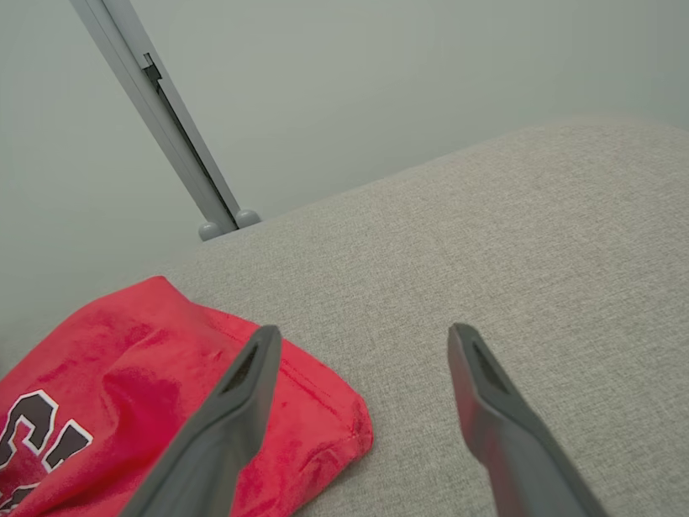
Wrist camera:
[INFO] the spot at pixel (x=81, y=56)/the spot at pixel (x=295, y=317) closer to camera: the spot at pixel (x=295, y=317)
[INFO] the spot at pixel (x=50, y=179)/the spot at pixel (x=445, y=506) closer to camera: the spot at pixel (x=445, y=506)
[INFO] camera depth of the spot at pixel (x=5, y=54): 0.576 metres
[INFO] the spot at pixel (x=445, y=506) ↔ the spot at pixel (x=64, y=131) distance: 0.724 metres
